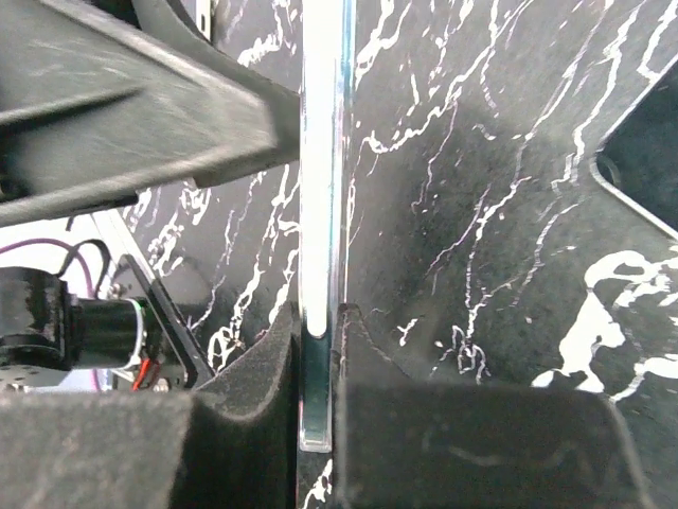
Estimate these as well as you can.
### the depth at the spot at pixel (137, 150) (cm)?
Roughly 11.5 cm.

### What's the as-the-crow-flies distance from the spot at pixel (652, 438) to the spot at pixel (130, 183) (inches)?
Roughly 7.2 in.

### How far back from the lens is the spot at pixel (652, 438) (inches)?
Roughly 6.0 in.

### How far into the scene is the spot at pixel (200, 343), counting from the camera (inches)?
Roughly 14.3 in.

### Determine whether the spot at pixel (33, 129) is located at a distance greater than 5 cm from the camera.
Yes.

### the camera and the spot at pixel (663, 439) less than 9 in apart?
Yes.

